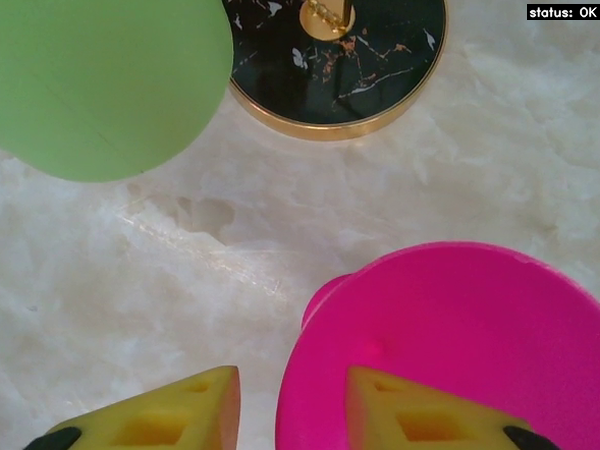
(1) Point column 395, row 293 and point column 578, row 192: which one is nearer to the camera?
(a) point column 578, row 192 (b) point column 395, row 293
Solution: b
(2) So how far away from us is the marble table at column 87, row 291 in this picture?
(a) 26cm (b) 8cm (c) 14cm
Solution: a
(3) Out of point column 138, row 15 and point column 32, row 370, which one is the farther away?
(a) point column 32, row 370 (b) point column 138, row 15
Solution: a
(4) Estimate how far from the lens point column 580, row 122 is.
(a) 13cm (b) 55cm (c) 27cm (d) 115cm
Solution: c
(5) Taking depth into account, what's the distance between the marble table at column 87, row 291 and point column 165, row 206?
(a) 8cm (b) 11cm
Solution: a
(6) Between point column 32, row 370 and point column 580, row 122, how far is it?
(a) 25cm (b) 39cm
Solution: b
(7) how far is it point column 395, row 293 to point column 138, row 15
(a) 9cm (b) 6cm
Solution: a
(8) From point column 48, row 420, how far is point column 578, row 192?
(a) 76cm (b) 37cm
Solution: b
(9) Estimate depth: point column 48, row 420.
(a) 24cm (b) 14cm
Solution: a
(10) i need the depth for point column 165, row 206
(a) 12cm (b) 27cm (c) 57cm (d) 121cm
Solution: b
